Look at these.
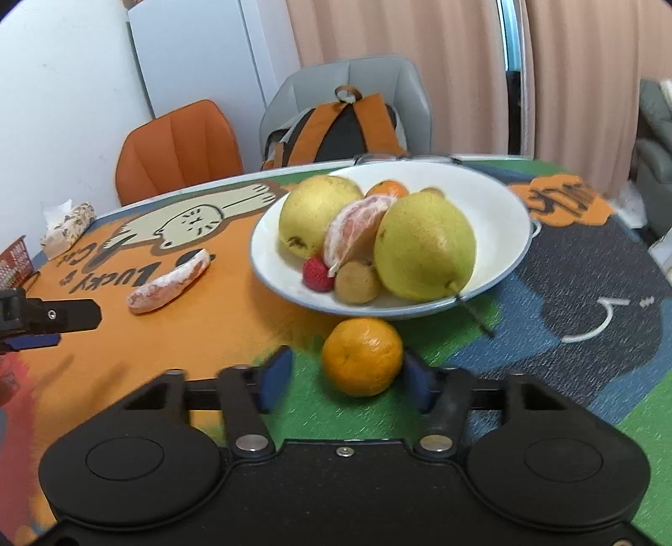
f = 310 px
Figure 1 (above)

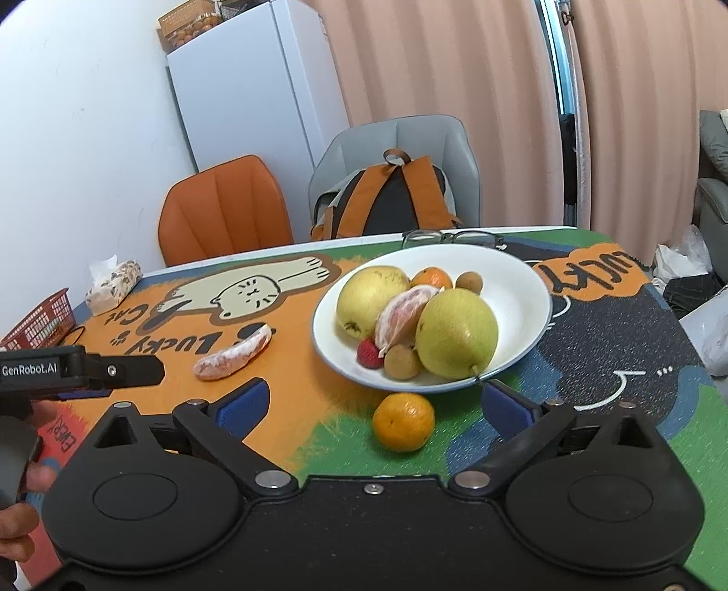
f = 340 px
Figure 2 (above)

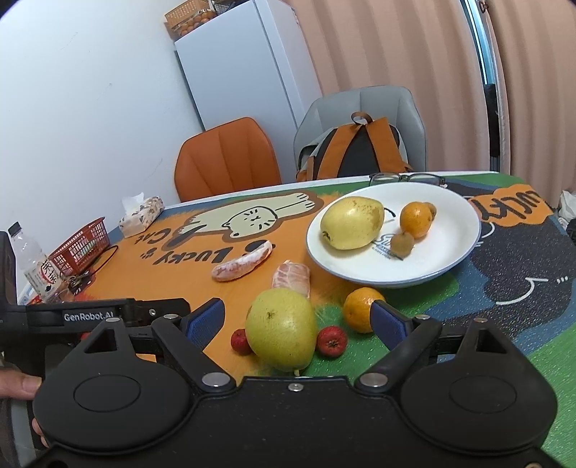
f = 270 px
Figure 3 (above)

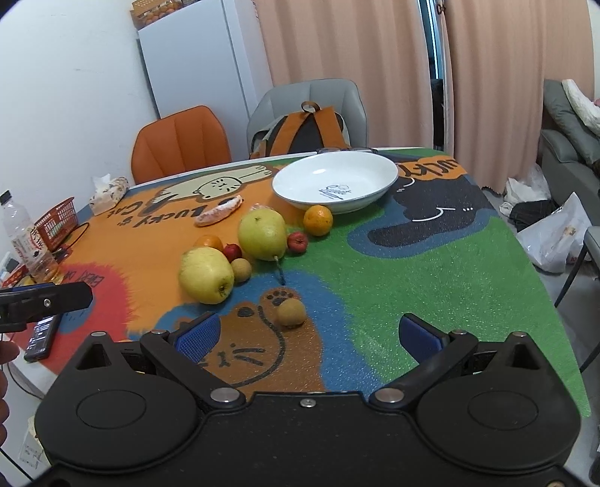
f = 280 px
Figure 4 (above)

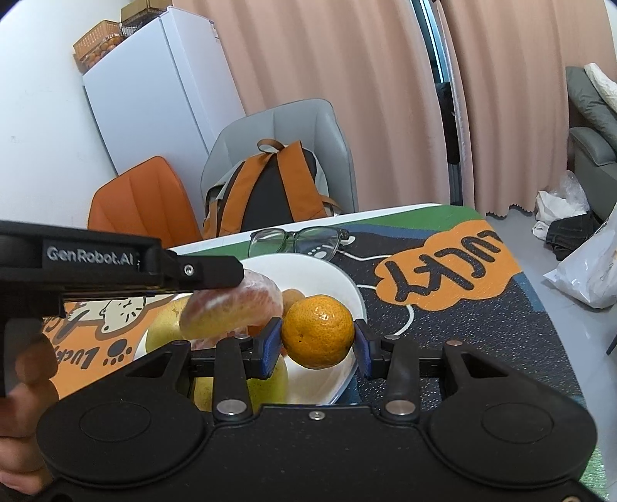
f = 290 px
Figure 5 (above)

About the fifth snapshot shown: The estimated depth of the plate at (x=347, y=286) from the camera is 0.219m.
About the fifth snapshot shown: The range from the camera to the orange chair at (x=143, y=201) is 0.967m.
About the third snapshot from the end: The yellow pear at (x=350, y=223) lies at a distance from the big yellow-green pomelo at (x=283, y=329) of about 0.146m.
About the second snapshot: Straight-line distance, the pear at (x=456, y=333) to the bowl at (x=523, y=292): 0.112m.
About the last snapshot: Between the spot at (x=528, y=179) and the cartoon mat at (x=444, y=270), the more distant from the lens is the spot at (x=528, y=179).
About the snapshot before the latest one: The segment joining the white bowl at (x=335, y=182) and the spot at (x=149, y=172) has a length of 1.021m.
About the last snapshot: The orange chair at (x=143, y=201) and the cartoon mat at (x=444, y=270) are 1.094m apart.
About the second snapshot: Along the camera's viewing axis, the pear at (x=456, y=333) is 0.213m out.
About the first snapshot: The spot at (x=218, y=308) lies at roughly 0.232m from the camera.
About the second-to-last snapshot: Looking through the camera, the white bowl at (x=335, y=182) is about 0.485m away.
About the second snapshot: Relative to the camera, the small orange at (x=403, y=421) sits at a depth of 0.195m.
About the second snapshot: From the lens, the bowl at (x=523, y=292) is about 0.284m away.
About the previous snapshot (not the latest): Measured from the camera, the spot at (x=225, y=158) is 1.172m away.
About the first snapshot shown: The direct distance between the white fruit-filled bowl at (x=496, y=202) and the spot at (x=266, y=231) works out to 0.184m.
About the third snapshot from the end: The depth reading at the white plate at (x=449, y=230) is 0.285m.
